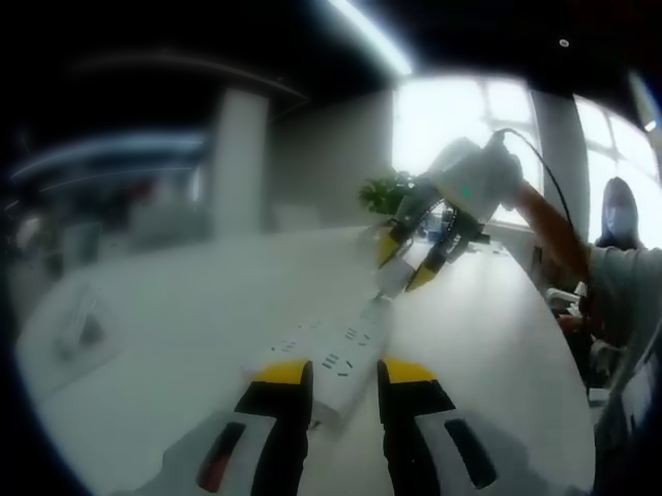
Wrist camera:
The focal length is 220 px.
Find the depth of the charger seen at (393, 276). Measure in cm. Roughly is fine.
It's 27 cm away.
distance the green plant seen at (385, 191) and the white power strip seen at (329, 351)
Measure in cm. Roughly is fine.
Approximately 86 cm.
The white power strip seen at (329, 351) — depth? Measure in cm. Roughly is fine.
I'd estimate 18 cm.
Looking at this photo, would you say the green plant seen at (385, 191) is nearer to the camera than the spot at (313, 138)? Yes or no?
Yes
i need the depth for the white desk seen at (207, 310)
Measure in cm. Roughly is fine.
Roughly 27 cm from the viewpoint.
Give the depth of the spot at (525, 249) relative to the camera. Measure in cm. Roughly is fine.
It's roughly 164 cm from the lens.
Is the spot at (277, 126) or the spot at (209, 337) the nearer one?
The spot at (209, 337) is closest.
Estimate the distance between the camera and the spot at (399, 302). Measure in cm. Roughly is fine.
Maybe 35 cm.
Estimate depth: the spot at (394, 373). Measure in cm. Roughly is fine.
About 9 cm from the camera.
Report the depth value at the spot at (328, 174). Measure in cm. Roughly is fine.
I'd estimate 273 cm.
